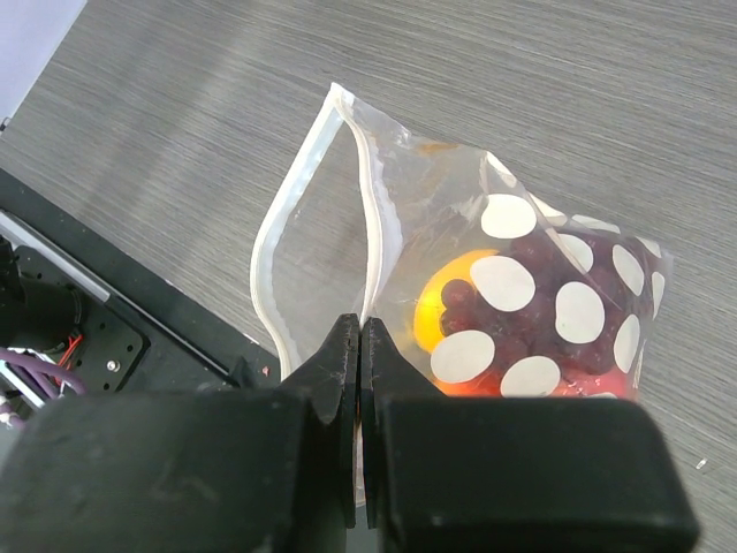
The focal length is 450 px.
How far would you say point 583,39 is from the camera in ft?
1.203

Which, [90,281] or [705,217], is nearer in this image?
[705,217]

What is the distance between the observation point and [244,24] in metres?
0.462

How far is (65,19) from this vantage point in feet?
1.762

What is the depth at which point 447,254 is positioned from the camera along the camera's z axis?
0.182 m

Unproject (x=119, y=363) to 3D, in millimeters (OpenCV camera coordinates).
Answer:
(-226, 79, 403)

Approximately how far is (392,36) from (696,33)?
0.244 m

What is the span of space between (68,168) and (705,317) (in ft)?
1.974

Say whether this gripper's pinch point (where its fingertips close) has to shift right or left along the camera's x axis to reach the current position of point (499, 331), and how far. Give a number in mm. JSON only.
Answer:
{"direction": "right", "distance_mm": 52}

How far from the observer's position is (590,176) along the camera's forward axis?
343 mm

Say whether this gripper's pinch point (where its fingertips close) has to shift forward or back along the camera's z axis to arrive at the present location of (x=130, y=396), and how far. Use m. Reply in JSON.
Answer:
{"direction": "back", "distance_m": 0.114}

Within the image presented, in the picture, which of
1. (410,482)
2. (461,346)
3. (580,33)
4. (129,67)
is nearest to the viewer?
(410,482)

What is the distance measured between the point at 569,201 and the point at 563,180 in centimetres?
1.8

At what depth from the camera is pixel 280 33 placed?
0.448m

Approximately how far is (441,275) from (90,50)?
1.808ft

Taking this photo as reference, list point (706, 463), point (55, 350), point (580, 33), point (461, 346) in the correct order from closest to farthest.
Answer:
1. point (461, 346)
2. point (706, 463)
3. point (580, 33)
4. point (55, 350)

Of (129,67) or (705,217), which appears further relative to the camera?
(129,67)

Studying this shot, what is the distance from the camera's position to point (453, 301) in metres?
0.173

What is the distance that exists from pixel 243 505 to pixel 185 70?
0.530 m

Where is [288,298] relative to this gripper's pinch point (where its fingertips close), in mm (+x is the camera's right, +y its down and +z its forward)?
(-67, 2, 236)

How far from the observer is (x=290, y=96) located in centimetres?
42.9

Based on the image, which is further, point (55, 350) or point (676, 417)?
point (55, 350)

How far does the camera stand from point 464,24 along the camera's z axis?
397mm

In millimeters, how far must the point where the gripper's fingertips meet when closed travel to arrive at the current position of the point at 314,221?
258

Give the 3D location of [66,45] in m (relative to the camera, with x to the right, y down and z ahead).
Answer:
(-0.358, -0.271, 0.525)

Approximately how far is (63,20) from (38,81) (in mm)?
82

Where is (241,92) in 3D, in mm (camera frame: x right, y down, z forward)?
(-128, -182, 445)
